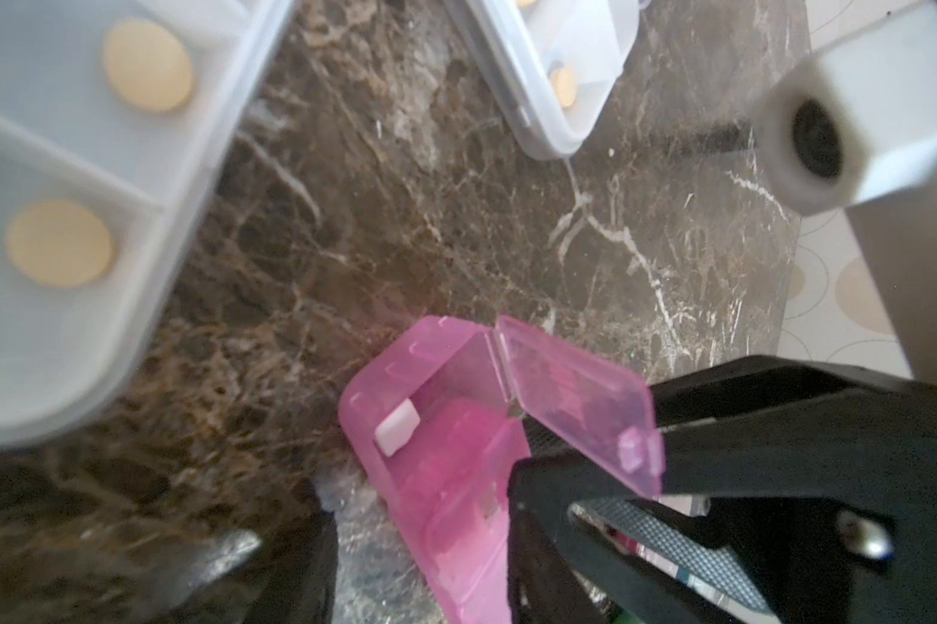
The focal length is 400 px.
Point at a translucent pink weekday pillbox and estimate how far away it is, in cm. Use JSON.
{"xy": [415, 428], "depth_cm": 10.5}
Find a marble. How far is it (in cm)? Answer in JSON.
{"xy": [89, 548], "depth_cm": 6.8}
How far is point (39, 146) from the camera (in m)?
0.04
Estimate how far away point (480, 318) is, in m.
0.13
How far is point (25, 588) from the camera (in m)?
0.06
